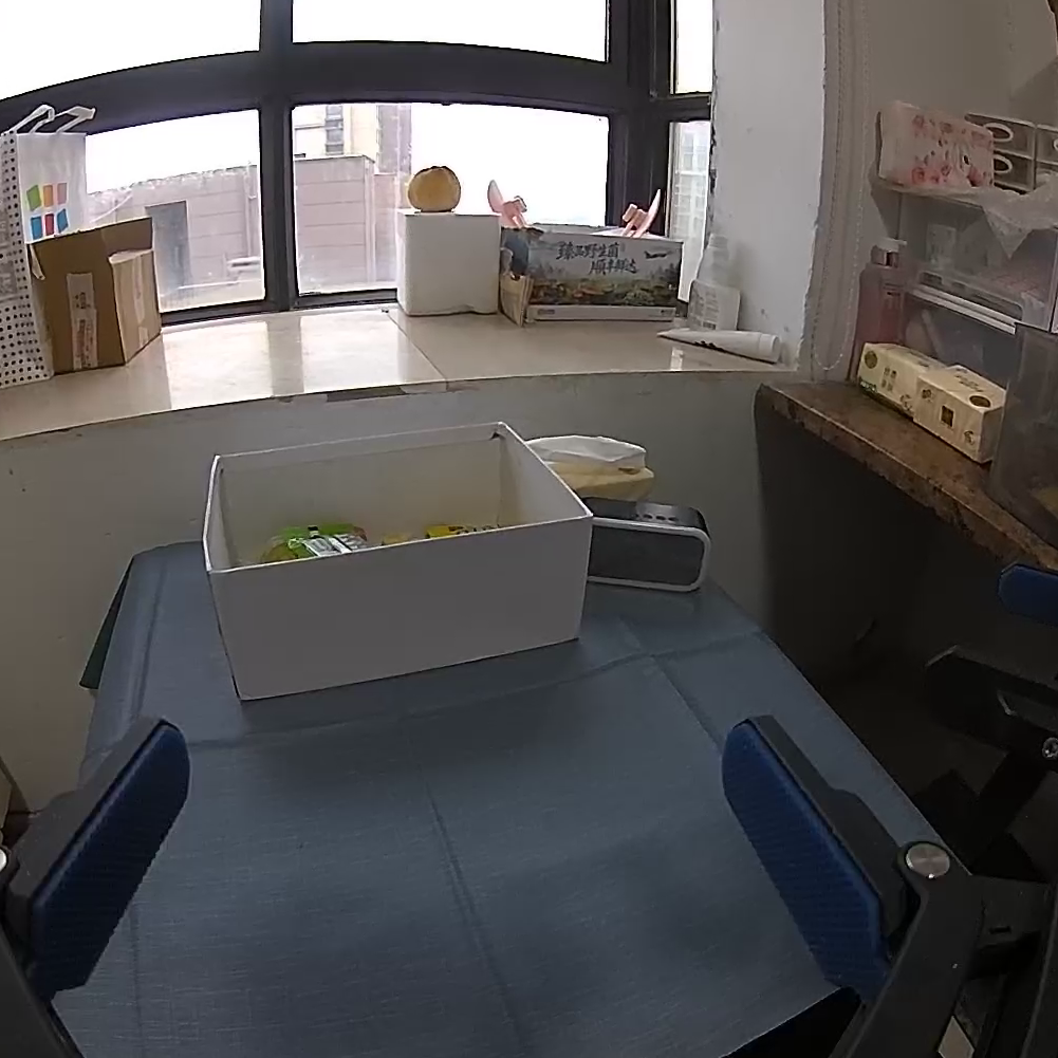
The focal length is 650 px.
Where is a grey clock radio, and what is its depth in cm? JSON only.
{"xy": [649, 542], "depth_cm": 57.7}
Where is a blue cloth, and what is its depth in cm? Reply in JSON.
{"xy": [451, 848], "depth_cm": 36.2}
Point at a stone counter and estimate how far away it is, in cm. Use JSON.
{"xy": [926, 466], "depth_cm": 60.9}
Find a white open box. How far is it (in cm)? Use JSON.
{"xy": [408, 598], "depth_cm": 46.4}
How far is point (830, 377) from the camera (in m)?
0.88
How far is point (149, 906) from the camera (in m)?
0.31
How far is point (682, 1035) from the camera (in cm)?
24.7
